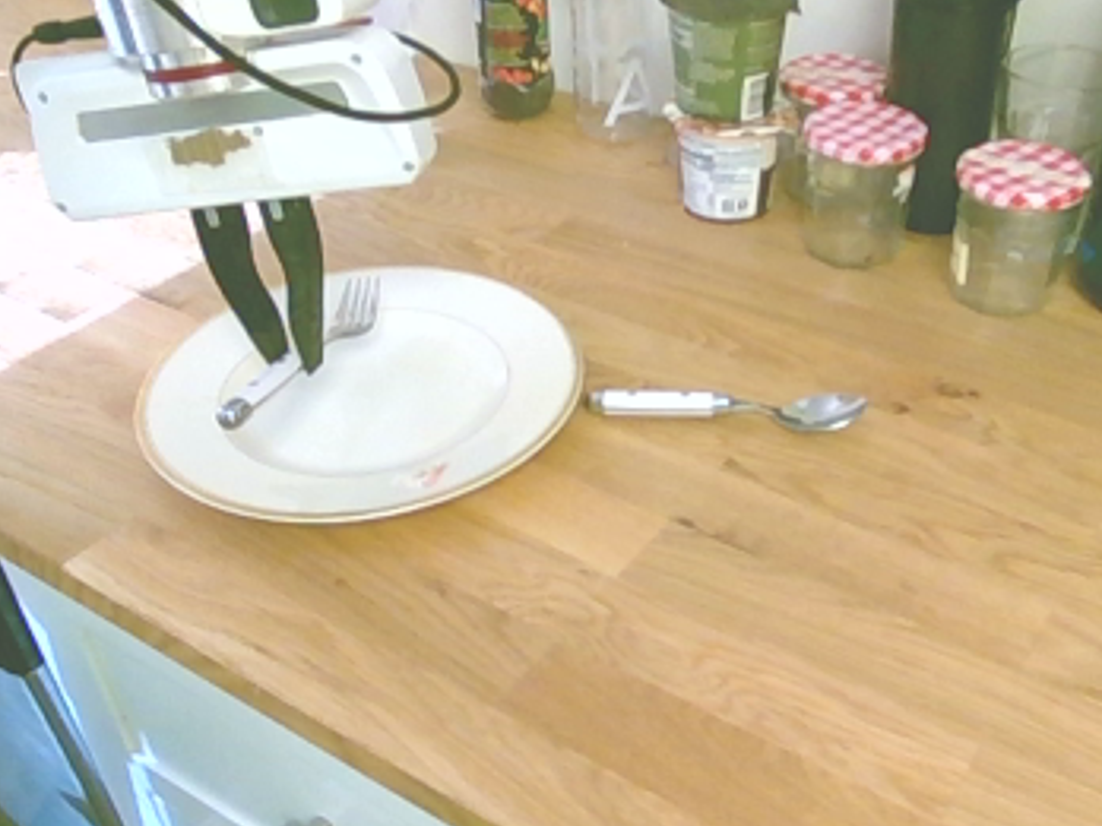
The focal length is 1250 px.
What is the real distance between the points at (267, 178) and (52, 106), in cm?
11.0
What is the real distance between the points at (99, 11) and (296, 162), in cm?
10.7
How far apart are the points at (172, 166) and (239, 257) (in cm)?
5.5
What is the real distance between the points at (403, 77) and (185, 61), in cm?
10.0
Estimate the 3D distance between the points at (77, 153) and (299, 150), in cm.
11.5
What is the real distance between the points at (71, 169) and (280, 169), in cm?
10.9
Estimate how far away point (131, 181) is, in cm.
62.8
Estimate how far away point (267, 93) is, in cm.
60.3
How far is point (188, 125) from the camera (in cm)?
61.2
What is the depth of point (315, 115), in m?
0.60
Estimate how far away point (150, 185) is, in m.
0.63
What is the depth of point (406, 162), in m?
0.61
